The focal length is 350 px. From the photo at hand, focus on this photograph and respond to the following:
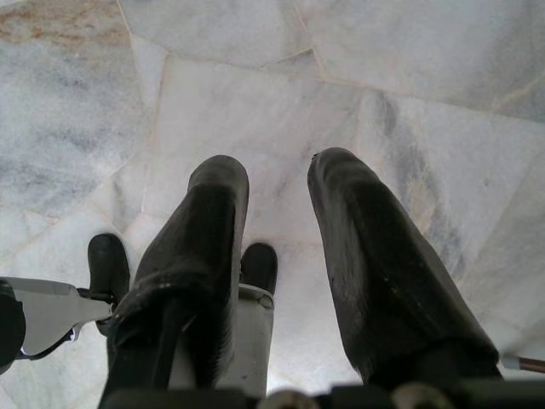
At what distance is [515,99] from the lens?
2.099 feet

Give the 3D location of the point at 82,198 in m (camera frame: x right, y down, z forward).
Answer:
(-0.359, -0.004, 0.649)

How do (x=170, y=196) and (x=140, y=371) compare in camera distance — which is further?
(x=170, y=196)

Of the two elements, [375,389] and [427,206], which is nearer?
[375,389]

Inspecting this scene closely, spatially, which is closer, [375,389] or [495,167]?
[375,389]

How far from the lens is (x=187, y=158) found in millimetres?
644

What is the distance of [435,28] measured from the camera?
64.2 cm

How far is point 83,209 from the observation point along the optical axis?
25.53 inches

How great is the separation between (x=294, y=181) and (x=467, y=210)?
0.328 meters

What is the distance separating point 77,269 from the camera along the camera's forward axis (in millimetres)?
650

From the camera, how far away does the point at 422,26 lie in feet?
2.106

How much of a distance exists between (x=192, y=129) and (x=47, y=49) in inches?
12.59

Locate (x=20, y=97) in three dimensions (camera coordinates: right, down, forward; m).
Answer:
(-0.481, -0.196, 0.656)

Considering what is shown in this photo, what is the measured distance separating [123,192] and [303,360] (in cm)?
46.0

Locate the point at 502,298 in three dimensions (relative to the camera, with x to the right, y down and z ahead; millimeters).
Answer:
(428, 183, 632)

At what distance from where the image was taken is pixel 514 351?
2.063 feet

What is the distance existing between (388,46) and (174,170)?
46.3 cm

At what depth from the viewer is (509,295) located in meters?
0.632

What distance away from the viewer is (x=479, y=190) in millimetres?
636

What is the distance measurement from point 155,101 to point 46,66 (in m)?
0.223

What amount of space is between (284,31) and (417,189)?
0.385m
